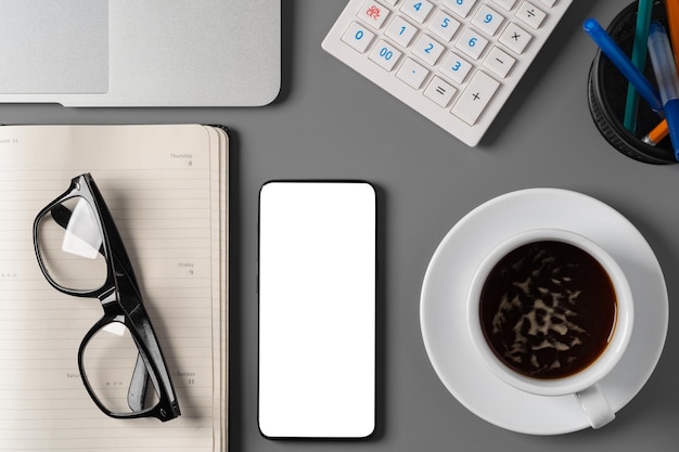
- length estimate for the black eyeglasses located at <114, 284>: 5.5 inches
- the smartphone located at <317, 309> physical width: 2.6 inches
- approx. length of the smartphone located at <317, 309>: 6.0 inches
- breadth of the white saucer located at <459, 278>: 5.5 inches
